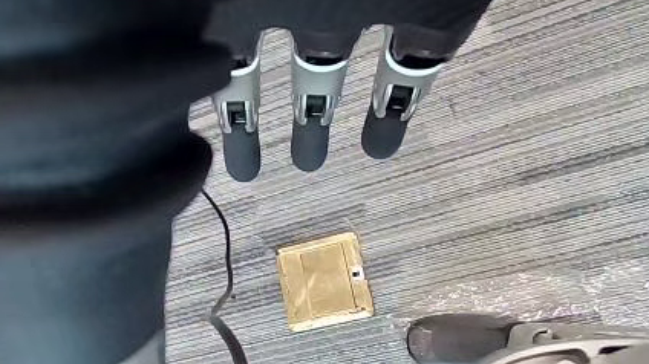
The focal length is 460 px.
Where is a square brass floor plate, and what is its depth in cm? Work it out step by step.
Pixel: (322, 271)
Edges: (315, 240), (332, 323)
Size in pixels = sqrt((332 - 315)^2 + (323 - 240)^2) = 85 px
Physical size ≈ 10.5 cm
Distance = focal length * physical size / size in pixels = 460 * 10.5 / 85 = 56.8 cm
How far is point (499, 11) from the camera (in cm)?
58.4
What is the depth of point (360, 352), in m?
0.591
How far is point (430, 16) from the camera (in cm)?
7.2
